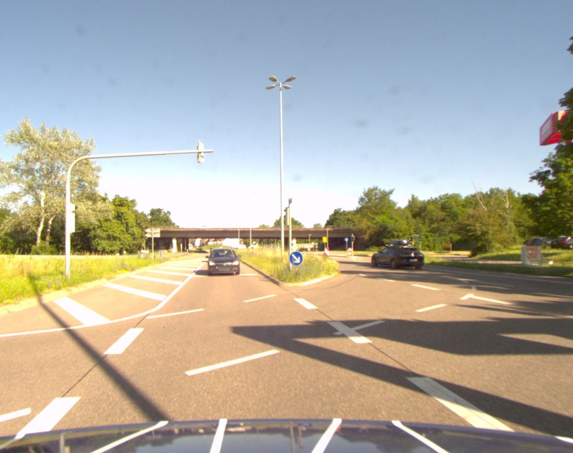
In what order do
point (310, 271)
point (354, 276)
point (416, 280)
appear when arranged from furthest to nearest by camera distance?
point (354, 276) → point (416, 280) → point (310, 271)

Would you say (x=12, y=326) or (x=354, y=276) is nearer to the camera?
(x=12, y=326)

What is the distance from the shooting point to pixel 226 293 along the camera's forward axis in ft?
37.4

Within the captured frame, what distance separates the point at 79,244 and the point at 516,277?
63.2m

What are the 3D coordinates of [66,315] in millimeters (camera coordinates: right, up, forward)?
(-5697, -2261, 7624)

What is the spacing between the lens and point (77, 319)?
7.16 m

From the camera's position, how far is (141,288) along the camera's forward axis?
1283cm

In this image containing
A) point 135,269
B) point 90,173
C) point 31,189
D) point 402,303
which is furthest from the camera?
point 90,173

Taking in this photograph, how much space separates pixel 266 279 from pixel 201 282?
9.94ft

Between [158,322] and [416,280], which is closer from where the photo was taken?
[158,322]

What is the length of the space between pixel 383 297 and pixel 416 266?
13540 millimetres

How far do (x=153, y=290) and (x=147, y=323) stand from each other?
592 cm

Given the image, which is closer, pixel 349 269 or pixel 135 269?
pixel 135 269

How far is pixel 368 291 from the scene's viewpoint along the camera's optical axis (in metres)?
12.0

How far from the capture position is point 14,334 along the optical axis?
5734 mm

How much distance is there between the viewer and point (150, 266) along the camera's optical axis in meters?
25.1

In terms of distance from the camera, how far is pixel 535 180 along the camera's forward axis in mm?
34832

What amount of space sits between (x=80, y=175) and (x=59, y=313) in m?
35.5

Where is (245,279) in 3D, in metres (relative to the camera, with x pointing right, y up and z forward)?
(-2.13, -2.57, 16.17)

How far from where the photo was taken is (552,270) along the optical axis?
75.0 feet

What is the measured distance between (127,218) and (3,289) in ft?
150

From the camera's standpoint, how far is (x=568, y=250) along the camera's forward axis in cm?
3600

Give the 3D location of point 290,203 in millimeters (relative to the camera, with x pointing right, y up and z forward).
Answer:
(-23, 958, 14897)
